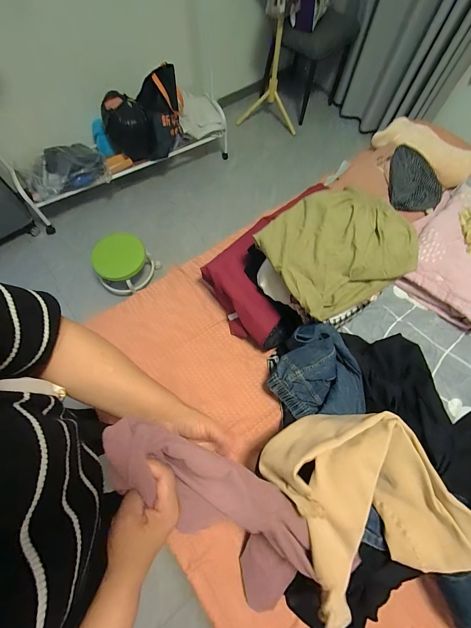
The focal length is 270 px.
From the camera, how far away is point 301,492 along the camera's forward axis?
19.14 inches

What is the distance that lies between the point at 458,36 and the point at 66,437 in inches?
87.10

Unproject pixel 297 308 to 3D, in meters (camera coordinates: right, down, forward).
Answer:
(0.167, -0.014, 0.718)

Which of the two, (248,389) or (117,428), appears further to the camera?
(248,389)

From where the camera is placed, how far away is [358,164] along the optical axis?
0.948 meters

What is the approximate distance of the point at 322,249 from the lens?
601mm

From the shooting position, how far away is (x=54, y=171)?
1590 mm

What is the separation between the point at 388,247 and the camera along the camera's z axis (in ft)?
1.939

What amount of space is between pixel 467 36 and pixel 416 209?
47.55 inches

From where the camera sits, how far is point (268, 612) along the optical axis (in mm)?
563

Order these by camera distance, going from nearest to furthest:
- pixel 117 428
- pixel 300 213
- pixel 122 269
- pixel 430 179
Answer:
pixel 117 428
pixel 300 213
pixel 430 179
pixel 122 269

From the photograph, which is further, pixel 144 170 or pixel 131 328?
pixel 144 170

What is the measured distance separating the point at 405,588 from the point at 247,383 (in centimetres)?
57.6

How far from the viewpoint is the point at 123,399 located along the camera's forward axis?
37.3cm

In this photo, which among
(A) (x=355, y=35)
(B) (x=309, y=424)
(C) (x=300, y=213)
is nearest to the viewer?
(B) (x=309, y=424)

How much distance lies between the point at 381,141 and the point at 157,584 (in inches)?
75.56

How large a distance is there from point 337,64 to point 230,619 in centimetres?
271.6

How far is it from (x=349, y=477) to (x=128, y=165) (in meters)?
1.924

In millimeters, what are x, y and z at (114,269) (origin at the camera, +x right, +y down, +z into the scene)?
(-590, -216, 1312)

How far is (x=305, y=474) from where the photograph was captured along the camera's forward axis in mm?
540

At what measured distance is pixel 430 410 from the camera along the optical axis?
0.653 m

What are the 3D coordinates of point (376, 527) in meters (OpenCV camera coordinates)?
(0.284, 0.432, 0.543)

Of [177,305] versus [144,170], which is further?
[144,170]
